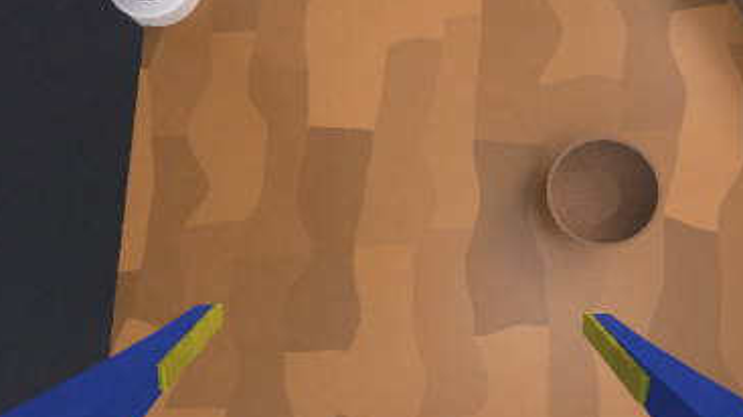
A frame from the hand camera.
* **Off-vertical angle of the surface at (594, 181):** 90 degrees
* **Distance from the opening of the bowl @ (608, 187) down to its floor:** 3 centimeters
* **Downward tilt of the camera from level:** 82 degrees
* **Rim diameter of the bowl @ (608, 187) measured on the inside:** 8 centimeters
